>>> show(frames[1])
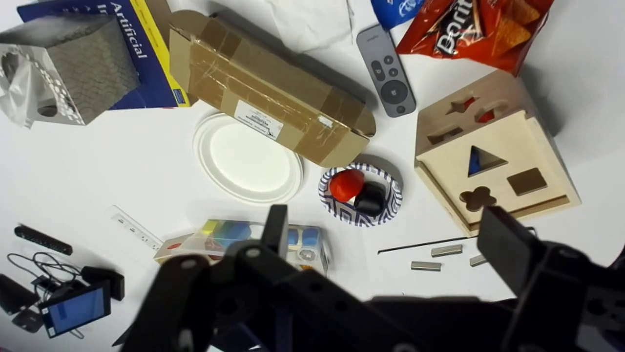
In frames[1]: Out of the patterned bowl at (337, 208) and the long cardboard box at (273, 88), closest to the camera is the long cardboard box.
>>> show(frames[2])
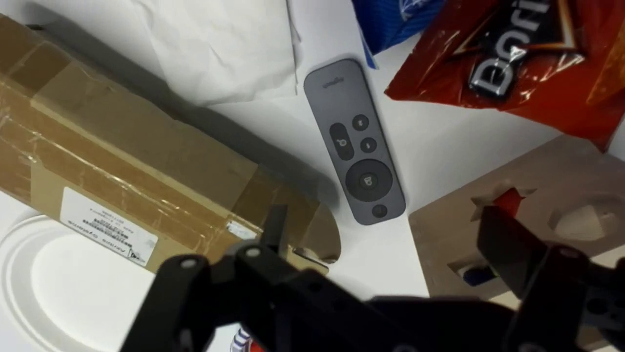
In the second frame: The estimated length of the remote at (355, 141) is 5.5 inches.
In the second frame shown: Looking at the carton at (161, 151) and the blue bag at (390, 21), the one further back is the carton.
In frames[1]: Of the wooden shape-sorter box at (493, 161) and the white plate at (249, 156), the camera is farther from the white plate.
